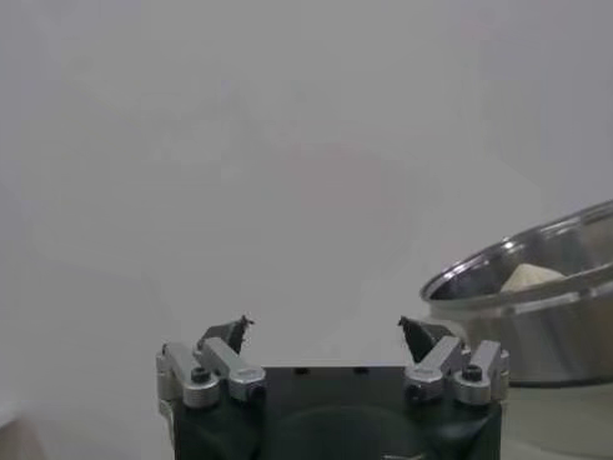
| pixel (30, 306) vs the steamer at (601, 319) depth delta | 14.6 inches. |
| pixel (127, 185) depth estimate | 25.8 inches. |
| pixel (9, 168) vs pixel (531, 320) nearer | Pixel (531, 320). |
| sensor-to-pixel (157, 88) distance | 26.3 inches. |
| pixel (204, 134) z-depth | 26.7 inches. |
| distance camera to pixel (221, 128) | 26.8 inches. |
